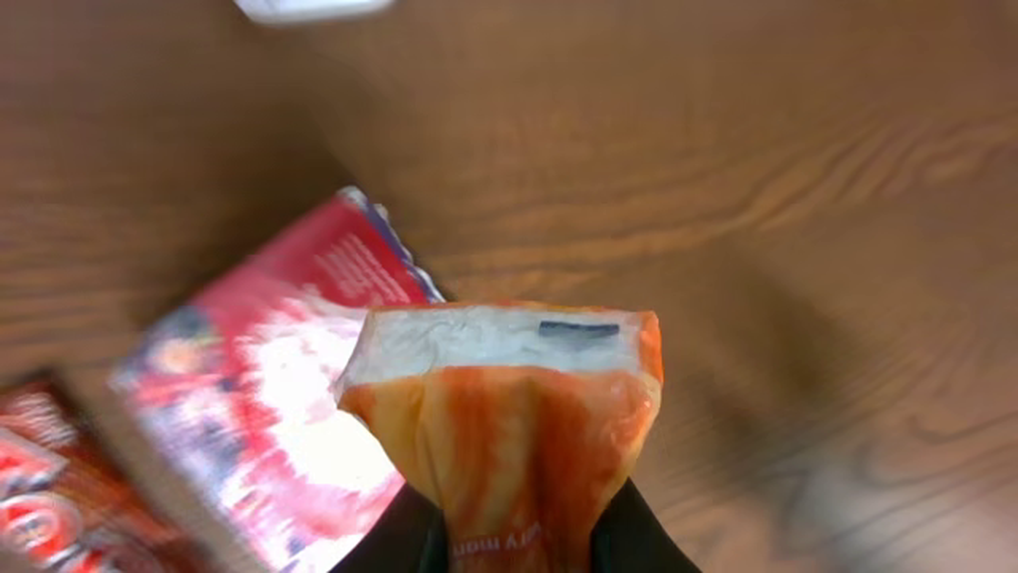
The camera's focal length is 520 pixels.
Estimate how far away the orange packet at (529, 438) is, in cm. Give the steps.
True size ≈ 3.7 cm
Endpoints: (377, 438), (643, 438)
Apparent size = 643 − 377 = 266 px
Depth = focal length × true size / apparent size = 520 × 3.7 / 266 = 7.2 cm
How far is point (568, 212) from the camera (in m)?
0.332
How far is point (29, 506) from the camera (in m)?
0.191
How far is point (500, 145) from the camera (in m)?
0.321
